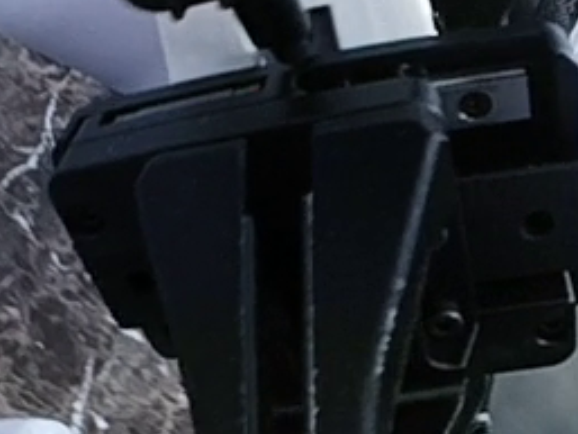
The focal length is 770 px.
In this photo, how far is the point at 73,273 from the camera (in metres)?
0.496

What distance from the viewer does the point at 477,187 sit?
0.460 ft

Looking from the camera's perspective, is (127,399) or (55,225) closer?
(127,399)

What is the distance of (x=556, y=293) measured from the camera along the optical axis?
146 millimetres

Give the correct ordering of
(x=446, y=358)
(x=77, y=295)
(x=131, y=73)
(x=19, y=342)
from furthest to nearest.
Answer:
1. (x=131, y=73)
2. (x=77, y=295)
3. (x=19, y=342)
4. (x=446, y=358)

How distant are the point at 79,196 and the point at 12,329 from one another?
32.8 centimetres

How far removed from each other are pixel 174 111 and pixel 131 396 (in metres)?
0.332

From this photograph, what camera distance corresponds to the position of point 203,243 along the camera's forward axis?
0.379 ft

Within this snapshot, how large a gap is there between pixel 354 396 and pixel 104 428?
35.2cm

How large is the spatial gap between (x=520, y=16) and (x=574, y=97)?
117 millimetres

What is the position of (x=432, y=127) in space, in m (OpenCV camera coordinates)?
(0.022, -0.014, 0.118)

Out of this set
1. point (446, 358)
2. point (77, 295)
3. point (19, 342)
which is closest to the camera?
point (446, 358)

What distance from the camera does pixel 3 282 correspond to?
45.9 centimetres

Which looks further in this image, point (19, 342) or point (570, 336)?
point (19, 342)

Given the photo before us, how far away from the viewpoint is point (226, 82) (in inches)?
5.74

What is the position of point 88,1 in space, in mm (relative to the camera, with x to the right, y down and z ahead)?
(-197, -211, 722)

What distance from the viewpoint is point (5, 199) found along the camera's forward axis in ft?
1.695

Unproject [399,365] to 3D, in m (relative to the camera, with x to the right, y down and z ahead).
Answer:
(0.014, 0.020, 0.100)

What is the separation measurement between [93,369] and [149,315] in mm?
307

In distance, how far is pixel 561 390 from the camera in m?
0.695

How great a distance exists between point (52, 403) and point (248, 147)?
32.9 centimetres

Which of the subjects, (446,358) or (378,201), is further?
(446,358)

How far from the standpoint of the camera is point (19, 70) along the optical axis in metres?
0.645
